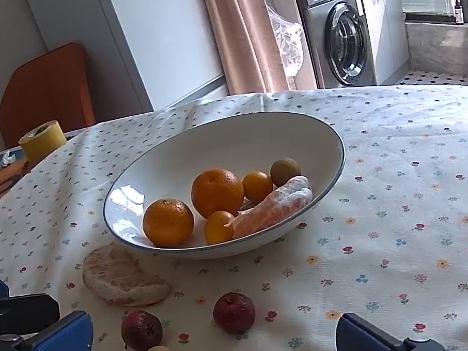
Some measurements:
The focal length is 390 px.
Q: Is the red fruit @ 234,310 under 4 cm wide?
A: yes
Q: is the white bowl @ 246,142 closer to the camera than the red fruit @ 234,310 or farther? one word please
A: farther
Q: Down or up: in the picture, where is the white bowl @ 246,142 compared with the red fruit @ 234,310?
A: up
